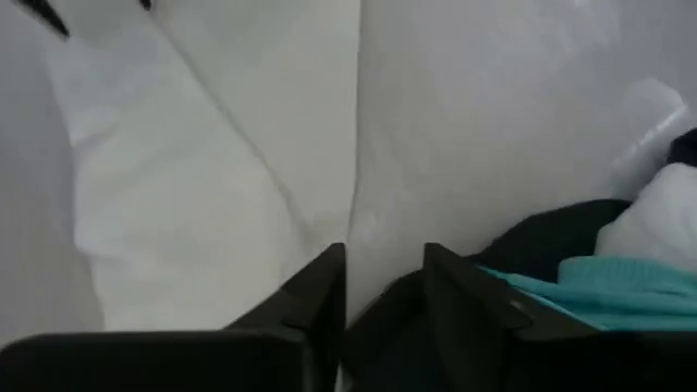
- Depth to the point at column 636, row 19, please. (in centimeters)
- roughly 21.6 centimeters
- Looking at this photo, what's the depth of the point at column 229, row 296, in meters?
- roughly 0.200 meters
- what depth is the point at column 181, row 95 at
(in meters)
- roughly 0.228 meters
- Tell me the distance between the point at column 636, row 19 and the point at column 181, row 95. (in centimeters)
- roughly 29.1 centimeters
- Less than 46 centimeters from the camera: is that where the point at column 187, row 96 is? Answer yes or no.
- yes
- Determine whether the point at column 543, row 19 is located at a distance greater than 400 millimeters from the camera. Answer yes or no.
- no
